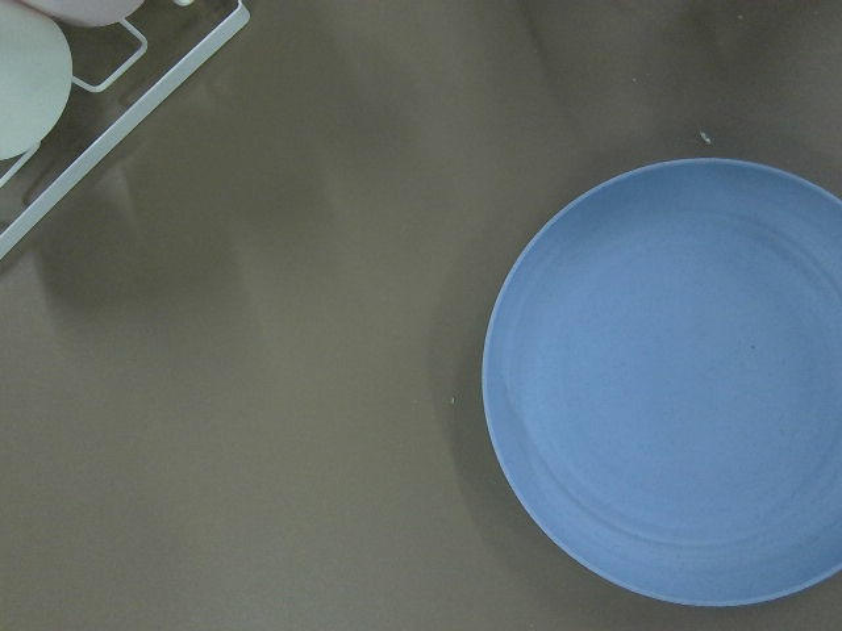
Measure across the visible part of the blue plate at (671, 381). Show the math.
True size: about 23.1 cm
Opposite edges: (661, 163), (661, 598)
Size in the image = 598 - 163 = 435 px
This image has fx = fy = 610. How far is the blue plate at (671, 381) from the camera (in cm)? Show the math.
Distance from the camera = focal length * true size / size in the image = 610 * 23.1 / 435 = 32.4 cm
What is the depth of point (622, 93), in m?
0.348
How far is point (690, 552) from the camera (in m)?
0.328
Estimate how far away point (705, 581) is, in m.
0.324
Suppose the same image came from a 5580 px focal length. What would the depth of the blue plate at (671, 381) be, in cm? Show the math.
Distance from the camera = focal length * true size / size in the image = 5580 * 23.1 / 435 = 296.3 cm
